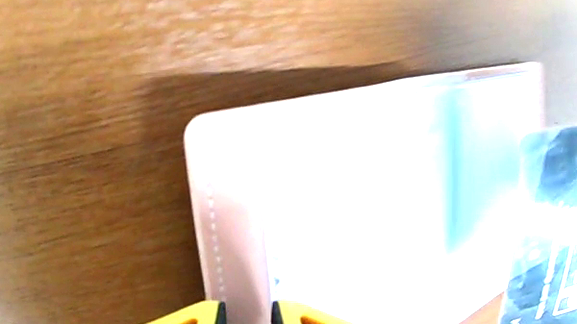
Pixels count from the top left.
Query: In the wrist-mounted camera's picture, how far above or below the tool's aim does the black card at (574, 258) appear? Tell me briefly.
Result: Roughly 1.2 cm up.
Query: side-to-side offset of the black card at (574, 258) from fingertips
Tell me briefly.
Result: Roughly 8.6 cm right for the black card at (574, 258).
